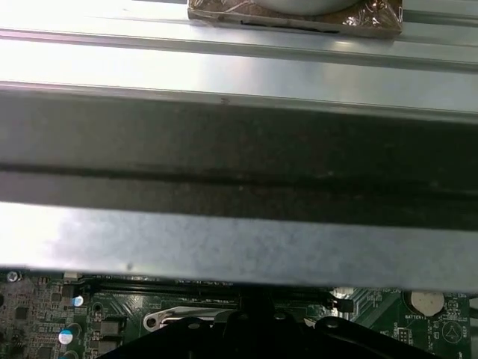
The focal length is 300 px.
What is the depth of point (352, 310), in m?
0.162
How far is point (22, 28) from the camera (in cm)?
21.6
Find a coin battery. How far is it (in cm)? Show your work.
Position in the image: (427, 301)
Edge pixels: (410, 303), (443, 305)
Apparent span = sqrt((443 - 410)**2 + (305 - 303)**2) = 33 px
Real span ~ 2.0 cm
Depth = focal length * real span / apparent span = 300 * 2.0 / 33 = 18.2 cm
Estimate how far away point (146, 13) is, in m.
0.222
